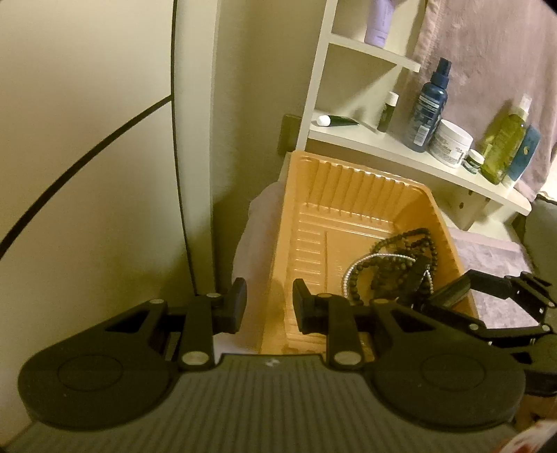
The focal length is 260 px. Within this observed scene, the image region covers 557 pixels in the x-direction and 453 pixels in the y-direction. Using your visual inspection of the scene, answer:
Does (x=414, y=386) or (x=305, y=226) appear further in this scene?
(x=305, y=226)

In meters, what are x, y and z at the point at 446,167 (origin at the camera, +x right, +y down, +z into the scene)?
(0.262, -0.083, 0.319)

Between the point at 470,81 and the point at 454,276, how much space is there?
0.302m

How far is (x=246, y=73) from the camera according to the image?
1.134ft

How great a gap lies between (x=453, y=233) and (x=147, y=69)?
518 mm

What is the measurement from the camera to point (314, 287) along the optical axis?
0.843 ft

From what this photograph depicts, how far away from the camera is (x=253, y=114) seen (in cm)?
39.3

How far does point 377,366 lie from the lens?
53 millimetres

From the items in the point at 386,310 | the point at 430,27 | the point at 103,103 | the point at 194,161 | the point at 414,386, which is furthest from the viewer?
the point at 194,161

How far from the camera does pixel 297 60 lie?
0.319 metres

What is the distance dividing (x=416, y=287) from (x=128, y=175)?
0.349 metres

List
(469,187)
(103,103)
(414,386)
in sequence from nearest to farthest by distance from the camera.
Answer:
1. (414,386)
2. (103,103)
3. (469,187)

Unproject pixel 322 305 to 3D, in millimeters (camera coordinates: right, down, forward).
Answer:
(20, 33, 96)

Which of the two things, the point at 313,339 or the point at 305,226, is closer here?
the point at 313,339

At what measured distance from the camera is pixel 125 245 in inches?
12.35

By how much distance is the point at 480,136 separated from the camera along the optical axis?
322 mm

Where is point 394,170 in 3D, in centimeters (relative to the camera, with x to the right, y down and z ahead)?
(21.4, -9.0, 41.0)

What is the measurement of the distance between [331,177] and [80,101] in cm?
29.7

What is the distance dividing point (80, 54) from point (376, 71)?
0.374 m

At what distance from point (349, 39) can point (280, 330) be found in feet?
0.949

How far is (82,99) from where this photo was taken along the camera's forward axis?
173mm

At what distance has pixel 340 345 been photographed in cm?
6.4

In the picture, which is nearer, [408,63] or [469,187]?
[408,63]
